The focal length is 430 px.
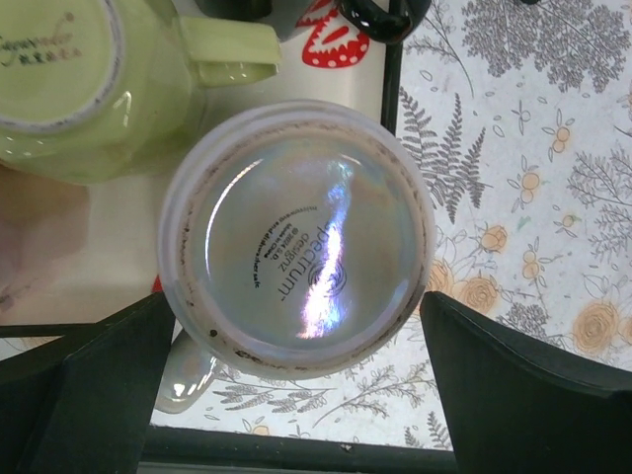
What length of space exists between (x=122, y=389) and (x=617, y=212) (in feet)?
1.081

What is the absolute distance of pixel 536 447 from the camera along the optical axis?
0.078 meters

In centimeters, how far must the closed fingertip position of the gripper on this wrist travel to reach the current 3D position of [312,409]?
15.1

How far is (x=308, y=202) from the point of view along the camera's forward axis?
12.0cm

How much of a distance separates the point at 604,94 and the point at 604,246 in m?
0.104

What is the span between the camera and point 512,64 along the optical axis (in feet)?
0.853

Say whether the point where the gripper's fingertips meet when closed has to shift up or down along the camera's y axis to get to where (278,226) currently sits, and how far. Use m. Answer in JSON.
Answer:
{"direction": "up", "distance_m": 0.023}

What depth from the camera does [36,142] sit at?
0.358 feet

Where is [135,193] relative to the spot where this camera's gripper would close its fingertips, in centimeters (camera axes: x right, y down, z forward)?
(-8.8, -4.3, 7.0)

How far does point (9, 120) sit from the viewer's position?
0.106 metres

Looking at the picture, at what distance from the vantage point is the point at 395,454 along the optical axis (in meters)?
0.293

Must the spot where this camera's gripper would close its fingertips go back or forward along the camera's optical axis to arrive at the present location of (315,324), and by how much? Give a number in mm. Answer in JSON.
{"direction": "back", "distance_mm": 24}

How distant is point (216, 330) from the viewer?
11.9 cm

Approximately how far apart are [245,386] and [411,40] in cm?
22.5

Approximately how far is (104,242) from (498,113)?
241 millimetres

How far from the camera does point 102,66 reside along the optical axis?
108mm

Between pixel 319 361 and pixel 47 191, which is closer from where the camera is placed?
pixel 319 361

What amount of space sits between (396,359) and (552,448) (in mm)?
210

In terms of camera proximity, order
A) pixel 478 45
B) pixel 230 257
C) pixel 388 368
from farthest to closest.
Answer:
pixel 388 368, pixel 478 45, pixel 230 257

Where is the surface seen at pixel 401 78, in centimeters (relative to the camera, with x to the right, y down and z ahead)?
(4.9, -9.1, 24.5)

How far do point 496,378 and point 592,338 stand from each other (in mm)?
280

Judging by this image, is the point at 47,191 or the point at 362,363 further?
the point at 362,363

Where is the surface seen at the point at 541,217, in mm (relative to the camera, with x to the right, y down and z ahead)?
(150, -13, 285)

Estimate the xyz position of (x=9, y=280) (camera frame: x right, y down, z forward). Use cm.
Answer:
(-10.4, 1.5, 14.0)

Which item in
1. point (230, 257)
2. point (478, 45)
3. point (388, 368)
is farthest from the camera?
point (388, 368)

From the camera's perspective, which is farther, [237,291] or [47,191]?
[47,191]

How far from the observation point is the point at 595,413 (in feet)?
0.205
